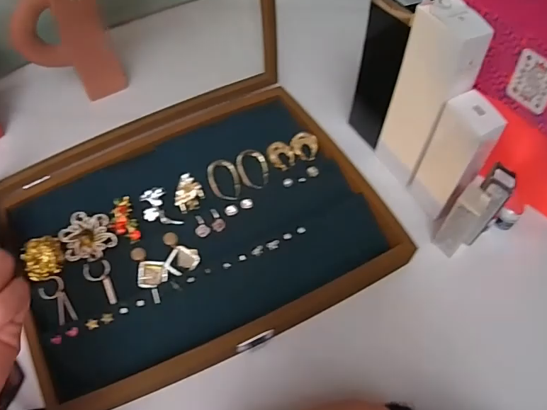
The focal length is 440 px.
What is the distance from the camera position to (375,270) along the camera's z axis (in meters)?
0.388

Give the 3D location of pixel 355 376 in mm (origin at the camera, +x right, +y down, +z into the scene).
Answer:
(84, 154, 382)

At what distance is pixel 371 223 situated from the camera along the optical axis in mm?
427

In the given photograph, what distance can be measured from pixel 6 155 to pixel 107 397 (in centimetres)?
35.0

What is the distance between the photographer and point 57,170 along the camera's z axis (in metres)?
0.418

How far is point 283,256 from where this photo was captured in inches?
15.21

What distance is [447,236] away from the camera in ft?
1.324

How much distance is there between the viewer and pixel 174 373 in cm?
31.8

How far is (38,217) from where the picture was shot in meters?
0.389

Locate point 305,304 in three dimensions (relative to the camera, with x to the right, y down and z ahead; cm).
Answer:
(2.9, 8.2, 36.3)

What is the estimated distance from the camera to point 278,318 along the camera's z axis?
351 millimetres

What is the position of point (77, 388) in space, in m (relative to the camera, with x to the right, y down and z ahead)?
(-0.149, 0.144, 0.295)

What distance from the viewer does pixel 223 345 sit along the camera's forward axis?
33.5cm
